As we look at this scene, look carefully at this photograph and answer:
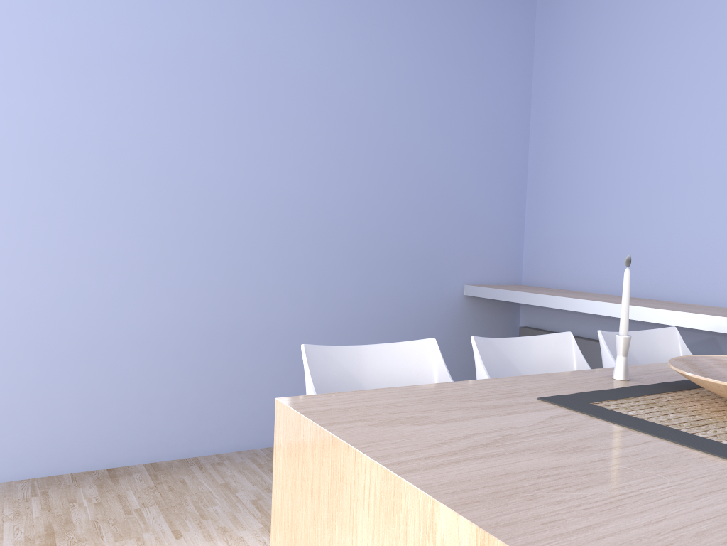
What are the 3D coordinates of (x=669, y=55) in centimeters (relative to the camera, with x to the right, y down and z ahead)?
(152, -108, 314)

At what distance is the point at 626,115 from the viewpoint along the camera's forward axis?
11.0ft

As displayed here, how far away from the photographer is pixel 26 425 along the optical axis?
105 inches

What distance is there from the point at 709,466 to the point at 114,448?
2532 millimetres

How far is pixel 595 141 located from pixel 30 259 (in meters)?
2.92

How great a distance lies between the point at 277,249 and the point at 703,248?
2051 mm

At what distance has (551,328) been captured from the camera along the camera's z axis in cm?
379

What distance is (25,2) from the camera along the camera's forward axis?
8.46ft

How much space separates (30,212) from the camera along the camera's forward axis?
8.65 feet

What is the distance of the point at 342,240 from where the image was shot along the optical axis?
3367mm

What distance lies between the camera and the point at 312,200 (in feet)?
10.7

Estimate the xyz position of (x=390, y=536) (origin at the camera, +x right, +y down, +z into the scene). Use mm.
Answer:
(42, 405, 969)

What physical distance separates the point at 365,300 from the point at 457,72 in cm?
144

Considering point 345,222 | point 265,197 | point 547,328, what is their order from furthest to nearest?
point 547,328 → point 345,222 → point 265,197

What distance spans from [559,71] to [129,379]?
9.66 ft

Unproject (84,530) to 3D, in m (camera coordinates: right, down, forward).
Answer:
(-1.00, 0.92, 2.26)

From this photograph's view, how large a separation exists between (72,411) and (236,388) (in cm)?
75

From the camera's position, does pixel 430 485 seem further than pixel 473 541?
Yes

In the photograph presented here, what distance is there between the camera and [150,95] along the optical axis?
2.84 metres

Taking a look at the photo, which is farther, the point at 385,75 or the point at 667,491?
the point at 385,75

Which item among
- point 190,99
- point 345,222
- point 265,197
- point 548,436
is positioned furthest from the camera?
point 345,222

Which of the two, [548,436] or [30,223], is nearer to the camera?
[548,436]

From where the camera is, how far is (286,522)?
133cm
